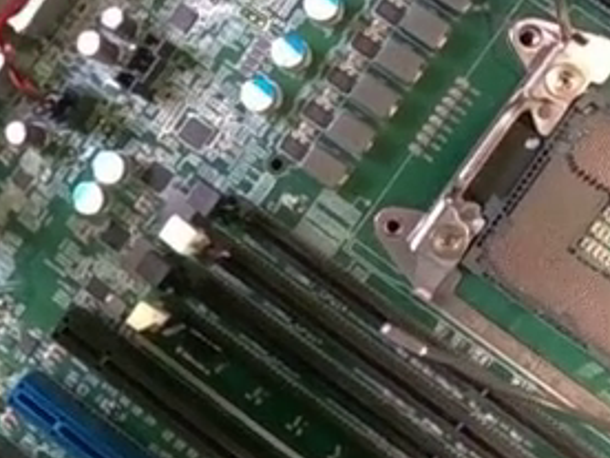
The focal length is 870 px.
The point at [529, 169] sits 208 millimeters from the camera.
The depth at the point at [394, 361] is 217 millimeters.
From where the picture was taken, the point at [390, 175] is about 215 millimeters away.
The point at [113, 251] is at a depth of 226 millimeters.
The estimated depth of the point at [569, 308] from the camera is 209 millimeters.
